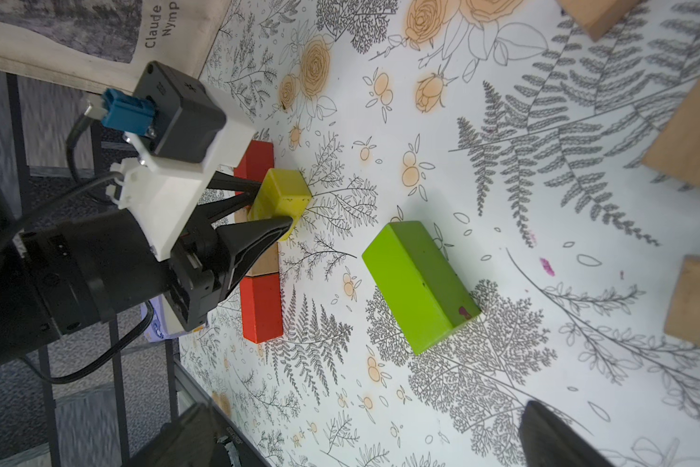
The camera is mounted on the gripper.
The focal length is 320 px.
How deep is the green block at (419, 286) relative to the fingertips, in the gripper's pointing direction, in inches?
2.8 inches
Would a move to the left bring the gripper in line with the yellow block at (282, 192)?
Yep
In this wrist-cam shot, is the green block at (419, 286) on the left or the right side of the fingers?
Right
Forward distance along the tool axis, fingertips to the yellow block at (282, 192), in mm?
183 millimetres
